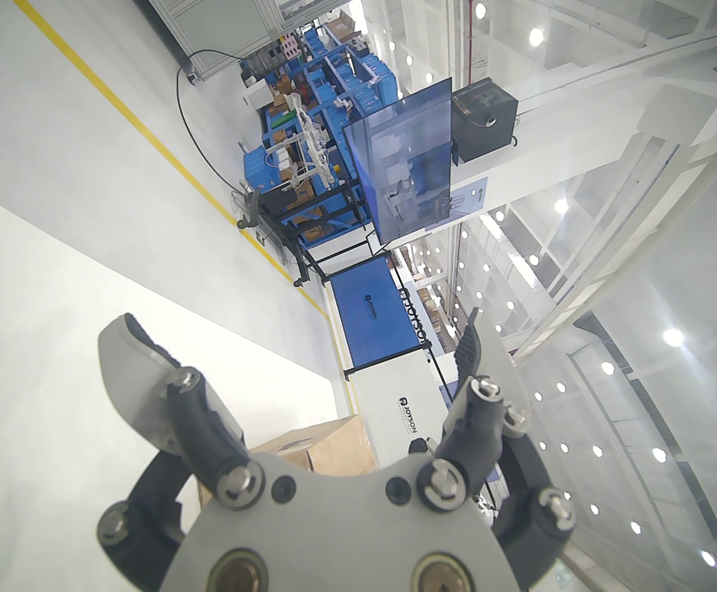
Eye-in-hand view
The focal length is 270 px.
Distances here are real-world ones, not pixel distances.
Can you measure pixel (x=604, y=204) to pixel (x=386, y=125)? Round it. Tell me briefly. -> The distance from pixel (x=604, y=204) to pixel (x=386, y=125) is 4.0 m.
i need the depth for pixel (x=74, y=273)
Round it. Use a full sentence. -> From where the picture was taken, pixel (x=74, y=273) is about 0.3 m away.
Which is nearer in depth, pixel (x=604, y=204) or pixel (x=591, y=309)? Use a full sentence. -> Pixel (x=604, y=204) and pixel (x=591, y=309) differ in depth, and the closer of them is pixel (x=604, y=204).
